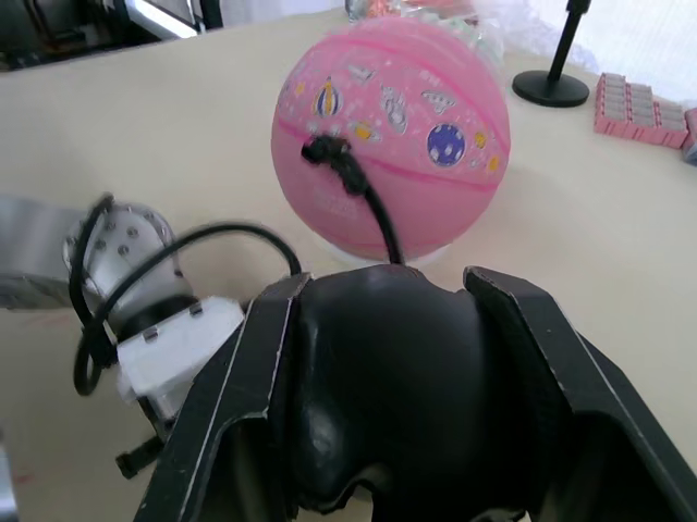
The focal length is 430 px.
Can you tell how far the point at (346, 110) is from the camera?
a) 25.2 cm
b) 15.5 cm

a

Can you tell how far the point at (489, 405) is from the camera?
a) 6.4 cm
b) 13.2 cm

a

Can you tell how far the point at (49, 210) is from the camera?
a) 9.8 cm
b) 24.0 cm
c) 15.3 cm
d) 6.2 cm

b

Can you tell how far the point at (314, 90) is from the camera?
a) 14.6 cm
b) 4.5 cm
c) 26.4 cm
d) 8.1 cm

c

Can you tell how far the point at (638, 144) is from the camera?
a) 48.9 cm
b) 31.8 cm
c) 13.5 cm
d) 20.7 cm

a

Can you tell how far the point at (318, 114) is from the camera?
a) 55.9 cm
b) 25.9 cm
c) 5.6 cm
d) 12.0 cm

b

